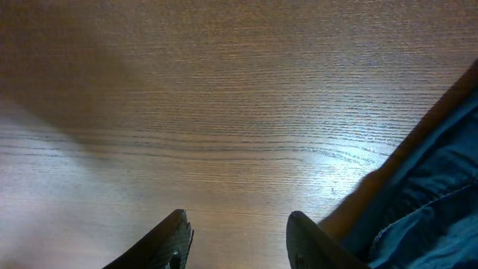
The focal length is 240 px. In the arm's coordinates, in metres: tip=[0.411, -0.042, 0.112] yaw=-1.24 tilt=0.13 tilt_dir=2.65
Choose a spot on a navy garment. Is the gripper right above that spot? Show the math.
Navy garment: pixel (417, 223)
Where the gripper would land: (251, 104)
Offset right in the picture ~ 0.145 m
Offset up in the picture ~ -0.089 m
Picture right, in the arm's axes = (cos(yaw), sin(yaw)) = (cos(-1.24), sin(-1.24)) = (0.325, -0.946)
Picture up, in the arm's axes = (-sin(yaw), cos(yaw)) = (0.946, 0.325)
Move = offset right * picture right + offset up * picture up = 0.145 * (0.325, -0.946) + (-0.089) * (0.946, 0.325) = (-0.037, -0.166) m
Target = tip + move = (0.411, -0.042) + (-0.037, -0.166) = (0.374, -0.208) m
Length of the move = sqrt((-0.037)**2 + (-0.166)**2) = 0.170 m
Lined up (within 0.02 m)? 0.170 >= 0.02, so no
